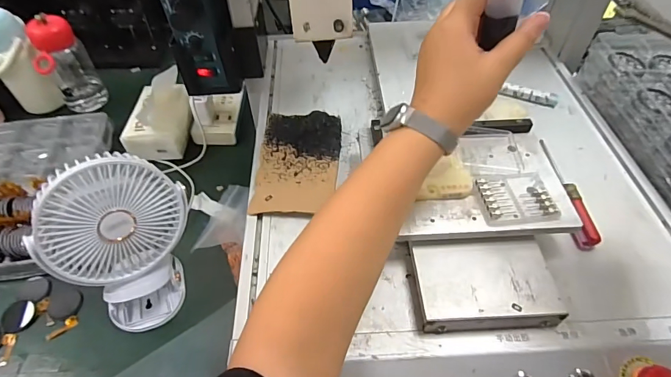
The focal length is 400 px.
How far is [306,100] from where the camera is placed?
0.566 m

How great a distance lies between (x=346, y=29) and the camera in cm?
35.6

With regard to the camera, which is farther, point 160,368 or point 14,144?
point 14,144

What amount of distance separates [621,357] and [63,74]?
0.926 m

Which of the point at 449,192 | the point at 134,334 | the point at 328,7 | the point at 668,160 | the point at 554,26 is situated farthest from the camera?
the point at 554,26

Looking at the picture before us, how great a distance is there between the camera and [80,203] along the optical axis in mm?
424

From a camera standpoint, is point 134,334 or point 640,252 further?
point 134,334

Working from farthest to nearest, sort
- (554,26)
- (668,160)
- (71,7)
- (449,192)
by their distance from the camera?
(71,7) → (554,26) → (668,160) → (449,192)

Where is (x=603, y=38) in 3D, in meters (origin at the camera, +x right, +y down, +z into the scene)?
(0.357, -0.200, 0.532)

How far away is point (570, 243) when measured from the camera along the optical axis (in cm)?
40.5

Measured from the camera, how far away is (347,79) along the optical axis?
23.59 inches

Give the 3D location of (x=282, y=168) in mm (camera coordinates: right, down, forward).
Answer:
(-62, -24, 468)

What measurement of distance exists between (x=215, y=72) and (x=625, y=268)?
0.542 metres

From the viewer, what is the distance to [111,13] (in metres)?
0.821

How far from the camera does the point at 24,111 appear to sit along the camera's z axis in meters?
0.786

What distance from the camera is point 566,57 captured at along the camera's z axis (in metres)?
0.613

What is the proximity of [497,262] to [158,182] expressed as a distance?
37.6 centimetres

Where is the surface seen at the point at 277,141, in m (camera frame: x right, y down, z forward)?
(-0.073, -0.059, 0.503)

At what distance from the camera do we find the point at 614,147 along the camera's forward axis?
0.494 metres

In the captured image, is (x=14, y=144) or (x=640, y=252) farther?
(x=14, y=144)

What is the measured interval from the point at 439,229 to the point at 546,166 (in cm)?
14.9

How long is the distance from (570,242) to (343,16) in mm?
315

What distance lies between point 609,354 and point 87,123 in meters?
0.826
